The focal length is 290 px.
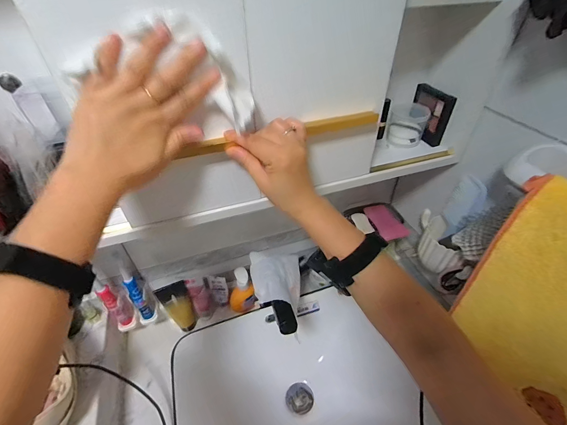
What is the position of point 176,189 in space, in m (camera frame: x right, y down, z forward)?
(-0.140, -0.030, 0.384)

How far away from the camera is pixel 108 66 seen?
0.25m

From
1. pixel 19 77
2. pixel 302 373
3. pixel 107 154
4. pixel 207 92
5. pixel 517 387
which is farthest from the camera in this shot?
pixel 302 373

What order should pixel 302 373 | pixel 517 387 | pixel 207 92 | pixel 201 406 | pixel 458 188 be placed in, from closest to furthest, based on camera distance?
pixel 207 92 < pixel 517 387 < pixel 458 188 < pixel 201 406 < pixel 302 373

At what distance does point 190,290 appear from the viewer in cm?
62.4

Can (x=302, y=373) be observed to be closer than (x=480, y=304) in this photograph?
No

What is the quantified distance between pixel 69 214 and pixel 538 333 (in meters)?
0.52

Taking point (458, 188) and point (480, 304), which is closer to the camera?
point (480, 304)

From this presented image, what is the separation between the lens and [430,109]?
1.610 ft

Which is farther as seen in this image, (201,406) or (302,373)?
(302,373)

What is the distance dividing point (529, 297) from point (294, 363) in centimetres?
44.7

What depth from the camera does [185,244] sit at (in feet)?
2.22

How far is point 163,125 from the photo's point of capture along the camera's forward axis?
0.28 m

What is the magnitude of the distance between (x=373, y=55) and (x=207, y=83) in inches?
8.15

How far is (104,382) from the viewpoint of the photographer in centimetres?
51.4

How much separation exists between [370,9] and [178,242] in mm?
582

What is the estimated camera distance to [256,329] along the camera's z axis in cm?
66.0

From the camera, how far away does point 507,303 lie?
388 mm

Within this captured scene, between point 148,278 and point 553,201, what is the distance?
66.0cm

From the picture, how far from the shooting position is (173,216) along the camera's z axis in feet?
1.30

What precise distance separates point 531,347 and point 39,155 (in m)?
0.64

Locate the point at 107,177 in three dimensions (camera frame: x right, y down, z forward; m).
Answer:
(-0.152, -0.030, 0.252)

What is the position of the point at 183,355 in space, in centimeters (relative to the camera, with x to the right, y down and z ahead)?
(-19.8, 28.1, 57.6)
